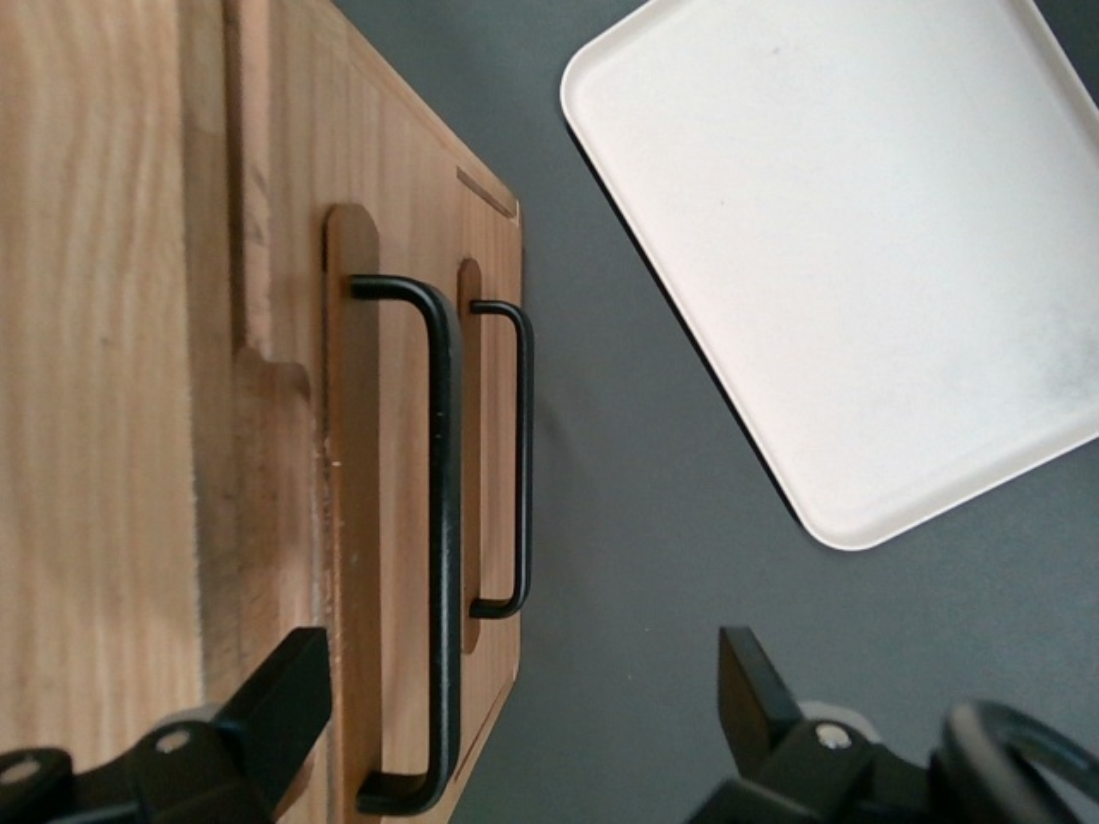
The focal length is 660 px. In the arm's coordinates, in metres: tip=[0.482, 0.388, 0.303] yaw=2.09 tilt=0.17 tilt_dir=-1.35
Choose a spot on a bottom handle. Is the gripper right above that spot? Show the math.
Bottom handle: at (521, 466)
Where the gripper would land: (621, 451)
Offset right in the picture ≈ -0.042 m
Offset up in the picture ≈ 0.010 m (as if seen from straight overhead; perspective puts the point's pixel below the landing spot)
Picture right, in the arm's axes = (cos(yaw), sin(yaw)) = (cos(2.09), sin(2.09)) = (-0.496, 0.868)
Picture up, in the arm's axes = (-sin(yaw), cos(yaw)) = (-0.868, -0.496)
Move = offset right * picture right + offset up * picture up = -0.042 * (-0.496, 0.868) + 0.010 * (-0.868, -0.496) = (0.012, -0.041) m
Target = tip + move = (0.482, 0.388) + (0.012, -0.041) = (0.494, 0.347) m
Length of the move = sqrt(0.012^2 + (-0.041)^2) = 0.043 m
Lined up (within 0.02 m)? 0.043 >= 0.02, so no
